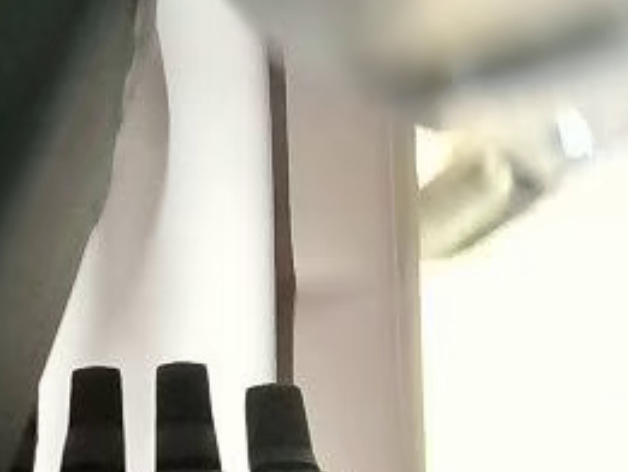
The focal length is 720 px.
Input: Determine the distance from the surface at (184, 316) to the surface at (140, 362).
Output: 3.7 cm
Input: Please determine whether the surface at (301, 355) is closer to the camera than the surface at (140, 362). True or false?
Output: False
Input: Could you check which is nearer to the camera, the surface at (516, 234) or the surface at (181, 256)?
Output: The surface at (181, 256)
